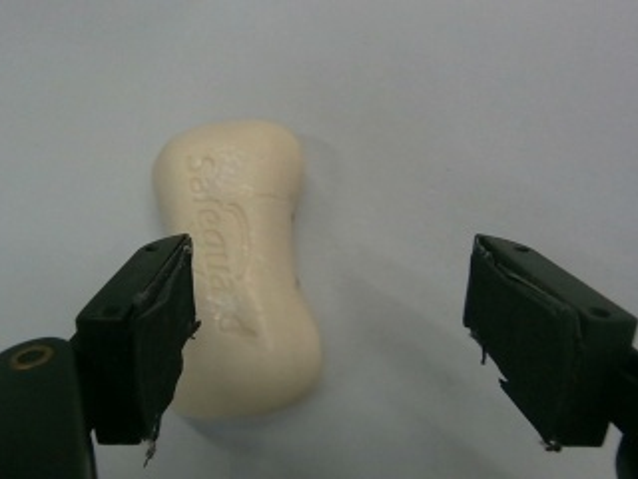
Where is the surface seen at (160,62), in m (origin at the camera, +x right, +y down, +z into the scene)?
(-0.069, -0.077, 0.184)

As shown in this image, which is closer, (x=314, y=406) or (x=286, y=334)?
(x=286, y=334)

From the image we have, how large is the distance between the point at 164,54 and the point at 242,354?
5.49 inches

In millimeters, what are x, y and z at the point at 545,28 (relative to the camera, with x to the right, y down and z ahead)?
(90, -84, 177)

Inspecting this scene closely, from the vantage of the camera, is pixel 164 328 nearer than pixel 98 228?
Yes

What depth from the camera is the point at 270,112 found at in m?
0.174

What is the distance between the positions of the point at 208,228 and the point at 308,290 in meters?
0.044

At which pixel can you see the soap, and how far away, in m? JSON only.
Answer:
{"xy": [242, 264], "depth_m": 0.122}

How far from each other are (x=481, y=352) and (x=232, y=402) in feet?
0.264

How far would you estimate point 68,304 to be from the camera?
0.504 feet

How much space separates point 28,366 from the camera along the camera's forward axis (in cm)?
5.9

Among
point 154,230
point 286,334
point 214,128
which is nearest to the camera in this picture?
point 286,334

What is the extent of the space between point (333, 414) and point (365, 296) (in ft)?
0.130

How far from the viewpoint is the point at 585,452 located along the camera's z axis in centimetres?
12.4

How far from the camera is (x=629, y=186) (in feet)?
0.513

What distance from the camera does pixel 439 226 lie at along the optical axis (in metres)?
0.156

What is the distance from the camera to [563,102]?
167 mm

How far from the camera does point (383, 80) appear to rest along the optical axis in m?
0.175
